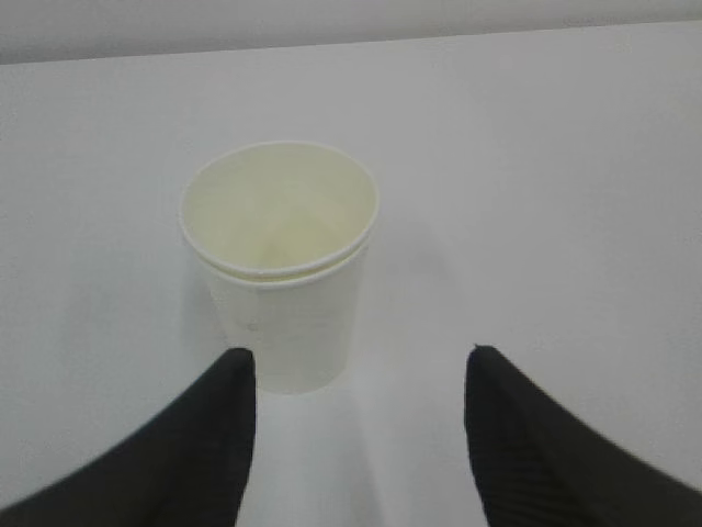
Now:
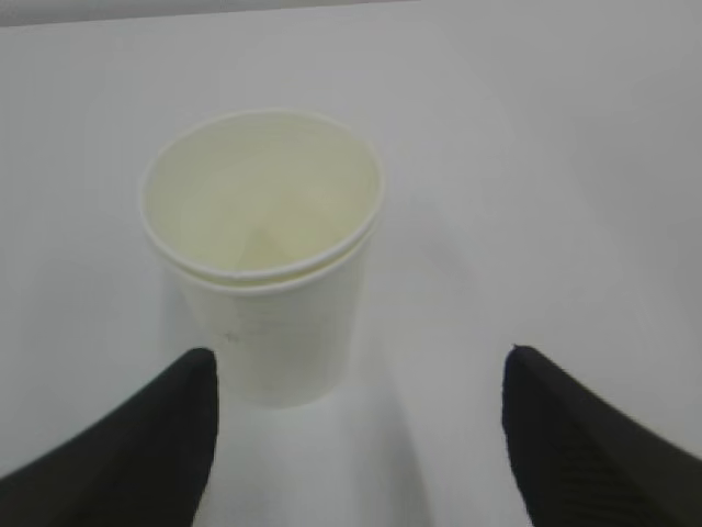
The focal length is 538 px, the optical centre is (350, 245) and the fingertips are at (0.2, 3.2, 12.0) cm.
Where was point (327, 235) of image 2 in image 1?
[330, 244]
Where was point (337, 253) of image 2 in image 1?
[341, 255]
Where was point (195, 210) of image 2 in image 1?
[220, 220]
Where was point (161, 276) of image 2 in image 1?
[183, 272]
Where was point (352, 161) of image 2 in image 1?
[352, 181]
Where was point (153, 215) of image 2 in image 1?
[189, 223]
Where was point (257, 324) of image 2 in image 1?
[274, 315]
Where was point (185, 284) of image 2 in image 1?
[213, 280]
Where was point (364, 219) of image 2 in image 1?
[363, 227]
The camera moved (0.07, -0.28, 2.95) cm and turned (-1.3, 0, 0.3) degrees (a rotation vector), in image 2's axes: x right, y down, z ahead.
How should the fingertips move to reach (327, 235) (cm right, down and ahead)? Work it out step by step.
Match in image 1: (330, 244)
Lens distortion: small
Without the rotation = (330, 244) rotated by (1.3, 0, -0.3) degrees = (330, 232)
Parallax in x = 330 − 327 = 3 px, too small to triangulate
Depth by eye ≈ 20.2 cm
Right of the camera = (x − centre x) × depth ÷ focal length = (327 − 350) × 20.2 ÷ 538 = -0.9 cm
Down from the camera = (y − centre y) × depth ÷ focal length = (235 − 245) × 20.2 ÷ 538 = -0.4 cm
Offset = (right, down, depth) − fingertips = (-0.9, -0.4, 20.2) − (0.2, 3.2, 12.0) = (-1.1, -3.6, 8.2) cm
If I closed now, would that point be between the fingertips? no
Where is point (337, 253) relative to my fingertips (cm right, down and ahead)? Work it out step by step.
Match in image 1: (341, 255)
Lens distortion: small
Without the rotation = (341, 255) rotated by (1.3, 0, -0.3) degrees = (341, 243)
Parallax in y = 243 − 253 = -10 px
Pixels from centre = 243 − 245 = -2 px
Depth = (focal length × move down − pixels from centre × move ahead) ÷ parallax = (538 × (-0.28) − (-2) × 2.95) ÷ (-10) = (-150.64 − (-5.9)) ÷ (-10) = -144.74 ÷ (-10) = 14.5 cm
Right of the camera = (x − centre x) × depth ÷ focal length = (337 − 350) × 14.5 ÷ 538 = -0.4 cm
Down from the camera = (y − centre y) × depth ÷ focal length = (253 − 245) × 14.5 ÷ 538 = 0.2 cm
Offset = (right, down, depth) − fingertips = (-0.4, 0.2, 14.5) − (0.2, 3.2, 12.0) = (-0.6, -3.0, 2.5) cm
If I closed now, would that point be between the fingertips? no
